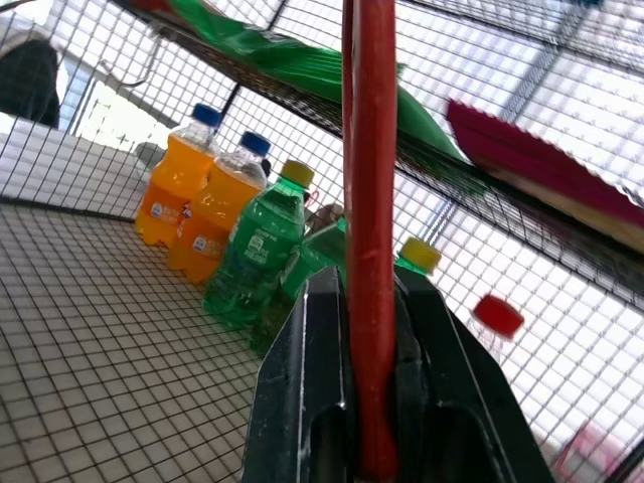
Subtracting the depth of the point at column 384, row 428 from that of the point at column 605, row 211 gives 0.040 meters.
The depth at the point at column 406, row 343 is 0.065 meters.
The point at column 330, row 312 appears at a camera distance of 0.073 meters.
